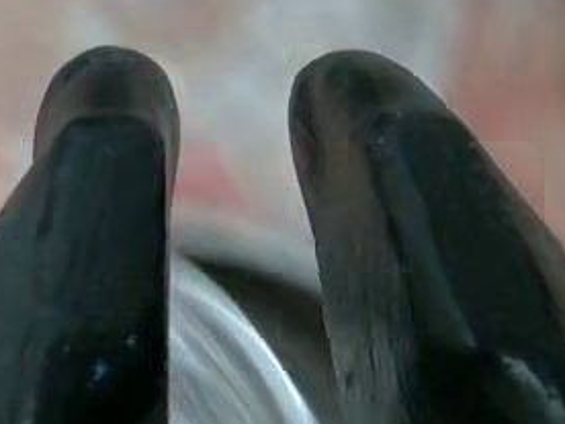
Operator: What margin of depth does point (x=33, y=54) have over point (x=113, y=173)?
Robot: Estimated 24.3 cm.
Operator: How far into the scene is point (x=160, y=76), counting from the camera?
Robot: The camera is 9.4 cm from point (x=160, y=76).
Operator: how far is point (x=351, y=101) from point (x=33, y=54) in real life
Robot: Looks like 25.3 cm.
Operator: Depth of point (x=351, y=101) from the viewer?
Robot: Around 8.6 cm.
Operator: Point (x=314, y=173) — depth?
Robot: I'd say 9.6 cm.
